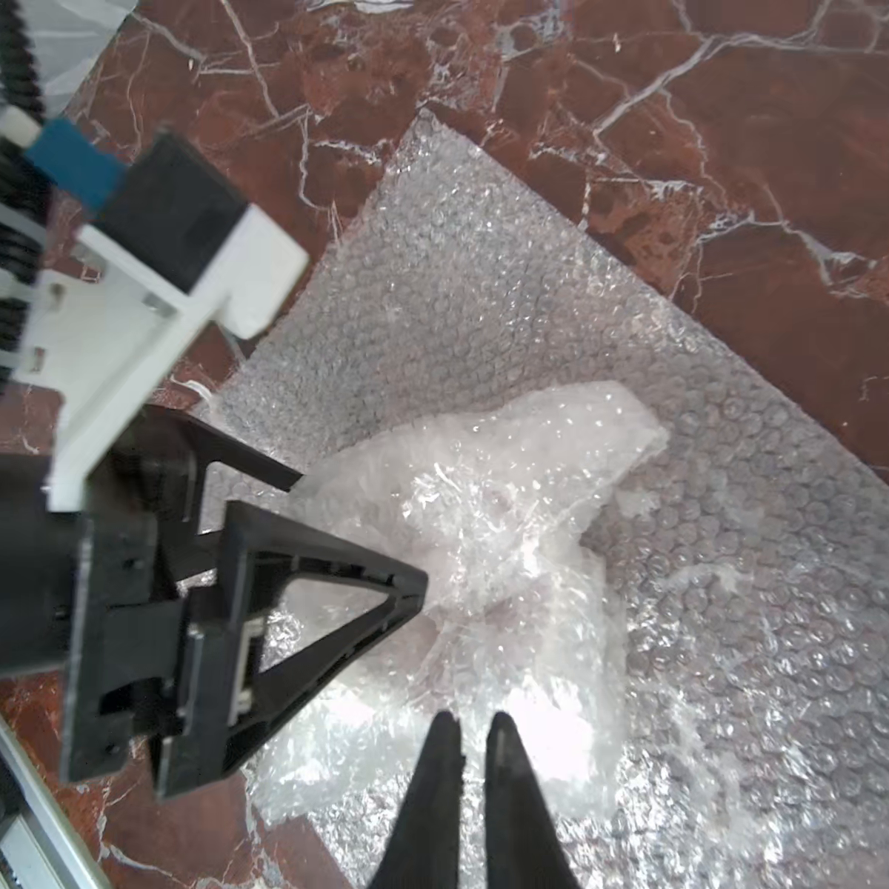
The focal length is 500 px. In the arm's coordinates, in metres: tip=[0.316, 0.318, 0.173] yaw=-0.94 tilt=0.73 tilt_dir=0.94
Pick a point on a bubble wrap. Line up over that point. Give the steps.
Bubble wrap: pixel (852, 680)
Where the gripper would land: (529, 666)
Error right in the image ≈ 0.126 m
Error up in the image ≈ -0.013 m
Image right, in the arm's axes = (cos(yaw), sin(yaw)) = (cos(-0.94), sin(-0.94)) = (0.590, -0.808)
Image up, in the arm's axes = (-sin(yaw), cos(yaw)) = (0.808, 0.590)
Move = error right * image right + error up * image up = 0.126 * (0.590, -0.808) + (-0.013) * (0.808, 0.590) = (0.064, -0.109) m
Target = tip + move = (0.316, 0.318) + (0.064, -0.109) = (0.380, 0.209) m
Distance to move = sqrt(0.064^2 + (-0.109)^2) = 0.126 m
Lined up before the move (within 0.02 m)? 0.126 >= 0.02, so no
